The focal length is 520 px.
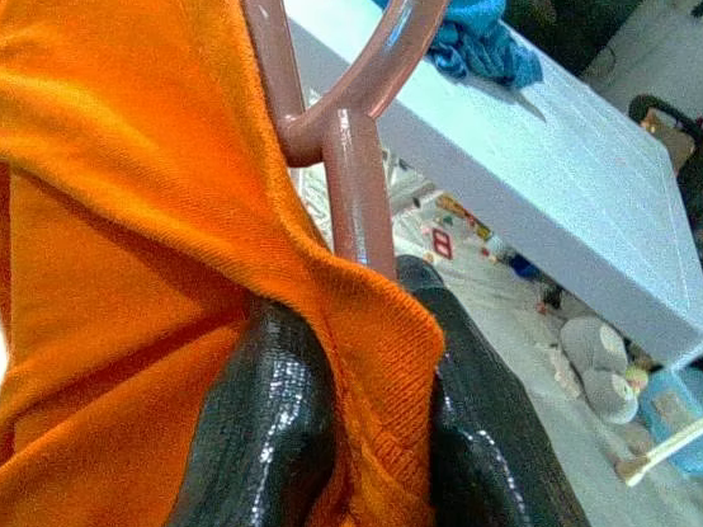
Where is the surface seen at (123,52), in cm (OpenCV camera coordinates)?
(-4.7, -4.3, 10.4)

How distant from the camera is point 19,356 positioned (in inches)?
4.12

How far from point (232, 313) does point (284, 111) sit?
0.038 meters

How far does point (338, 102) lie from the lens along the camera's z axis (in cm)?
7.6

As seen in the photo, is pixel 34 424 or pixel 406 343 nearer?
pixel 406 343

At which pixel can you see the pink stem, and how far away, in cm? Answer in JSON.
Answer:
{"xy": [362, 180], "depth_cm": 7.0}

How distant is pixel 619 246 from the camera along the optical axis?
456mm

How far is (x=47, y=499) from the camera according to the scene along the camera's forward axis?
9.2 centimetres

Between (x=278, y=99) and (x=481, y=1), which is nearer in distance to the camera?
(x=278, y=99)

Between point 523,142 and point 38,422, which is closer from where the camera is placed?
point 38,422

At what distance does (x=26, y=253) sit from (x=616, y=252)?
0.445 metres

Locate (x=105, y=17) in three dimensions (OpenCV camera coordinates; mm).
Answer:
(-51, -51, 105)

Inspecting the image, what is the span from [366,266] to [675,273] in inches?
20.09

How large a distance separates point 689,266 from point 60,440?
0.579 meters

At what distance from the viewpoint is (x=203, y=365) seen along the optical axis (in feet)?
0.309

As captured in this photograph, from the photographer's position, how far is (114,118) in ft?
0.323

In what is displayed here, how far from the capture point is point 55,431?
0.094 m

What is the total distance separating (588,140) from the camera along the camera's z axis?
67.7 centimetres
